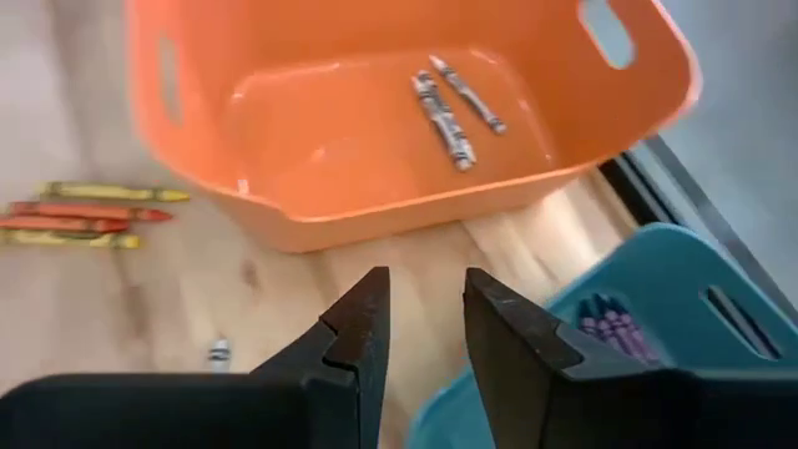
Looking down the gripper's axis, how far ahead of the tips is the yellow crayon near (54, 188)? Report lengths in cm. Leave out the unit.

15.1

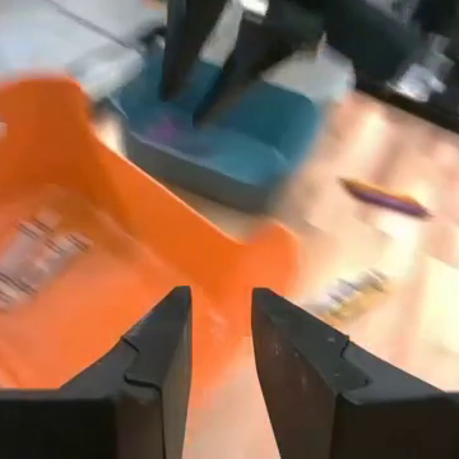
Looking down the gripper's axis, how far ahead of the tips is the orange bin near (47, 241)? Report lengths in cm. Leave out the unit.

25.1

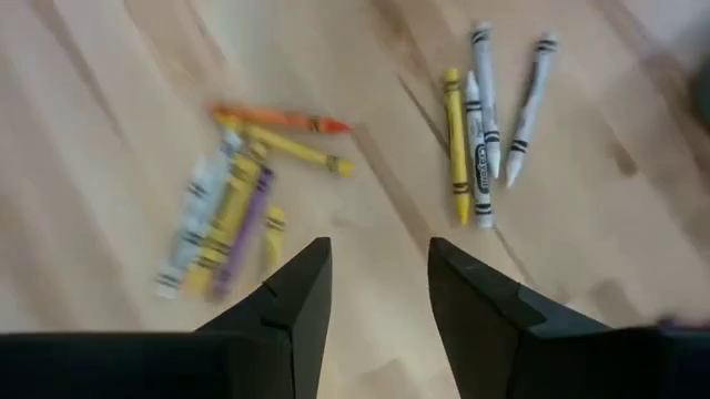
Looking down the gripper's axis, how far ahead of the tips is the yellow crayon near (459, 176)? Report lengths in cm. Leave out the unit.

10.5

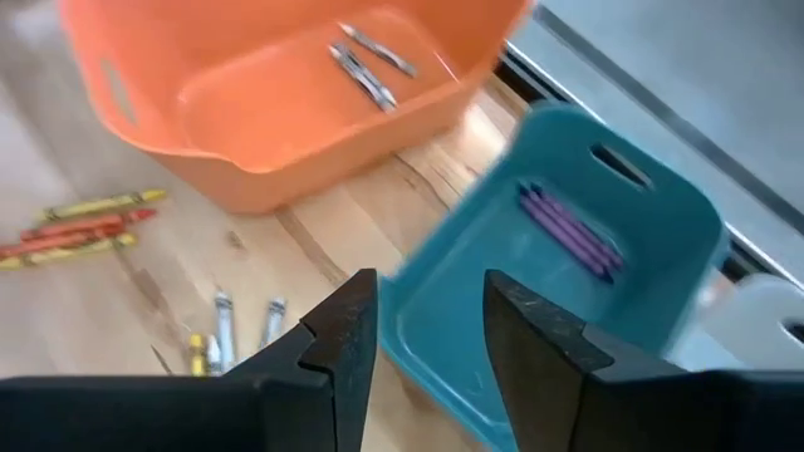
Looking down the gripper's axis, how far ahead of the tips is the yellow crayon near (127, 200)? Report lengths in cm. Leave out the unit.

20.1

